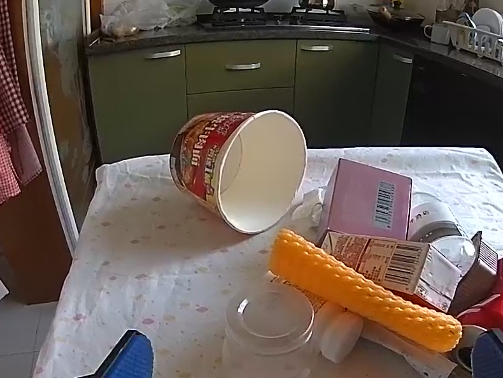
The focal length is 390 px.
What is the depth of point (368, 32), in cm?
160.3
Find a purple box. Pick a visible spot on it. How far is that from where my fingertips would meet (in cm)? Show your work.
Where the fingertips would meet: pixel (305, 332), depth ≈ 13.1 cm
Purple box: pixel (365, 197), depth ≈ 36.4 cm
Ahead = object depth − fingertip depth = 36.4 − 13.1 = 23.3 cm
Right of the fingertips ≈ 5.5 cm
Down from the fingertips ≈ -6.4 cm
Total distance = √(ahead² + right² + down²) = √(23.3² + 5.5² + (-6.4)²) = 24.8 cm
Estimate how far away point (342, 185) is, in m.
0.365
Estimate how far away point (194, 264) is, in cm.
38.1
